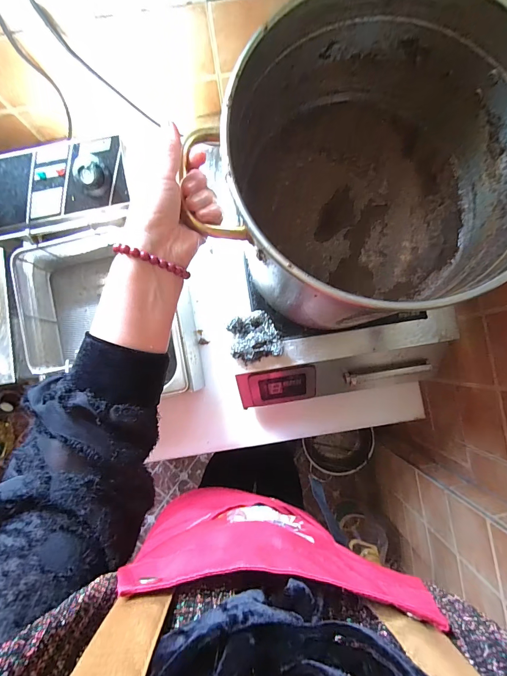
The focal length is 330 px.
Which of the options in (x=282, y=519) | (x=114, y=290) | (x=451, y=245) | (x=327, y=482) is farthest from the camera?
(x=327, y=482)

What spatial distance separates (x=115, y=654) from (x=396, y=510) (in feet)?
3.970

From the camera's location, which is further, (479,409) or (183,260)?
(479,409)

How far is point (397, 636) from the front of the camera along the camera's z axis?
0.198m

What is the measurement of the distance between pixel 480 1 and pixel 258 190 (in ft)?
0.836

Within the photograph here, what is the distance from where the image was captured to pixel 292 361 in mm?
579

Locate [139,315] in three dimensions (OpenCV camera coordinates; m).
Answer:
(-0.098, -0.019, 0.286)

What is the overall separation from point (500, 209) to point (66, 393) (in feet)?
1.486

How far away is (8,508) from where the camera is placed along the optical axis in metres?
0.227

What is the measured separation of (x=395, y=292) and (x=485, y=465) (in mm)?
569

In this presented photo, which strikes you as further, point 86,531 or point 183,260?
point 183,260

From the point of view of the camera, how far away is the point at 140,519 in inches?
11.62

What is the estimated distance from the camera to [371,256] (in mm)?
412

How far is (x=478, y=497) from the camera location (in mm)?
706

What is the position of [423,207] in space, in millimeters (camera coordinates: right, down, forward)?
(212, -163, 415)

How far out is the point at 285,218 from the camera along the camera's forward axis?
417 millimetres

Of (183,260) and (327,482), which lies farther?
(327,482)

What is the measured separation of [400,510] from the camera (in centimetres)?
110.0

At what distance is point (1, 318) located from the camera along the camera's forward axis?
0.757 meters

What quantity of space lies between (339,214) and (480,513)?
650 millimetres

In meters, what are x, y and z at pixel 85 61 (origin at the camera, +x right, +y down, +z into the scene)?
(-0.289, -0.477, 0.574)

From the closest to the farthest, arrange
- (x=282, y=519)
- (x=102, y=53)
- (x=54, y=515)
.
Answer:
(x=54, y=515) → (x=282, y=519) → (x=102, y=53)

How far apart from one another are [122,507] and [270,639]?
0.150 metres
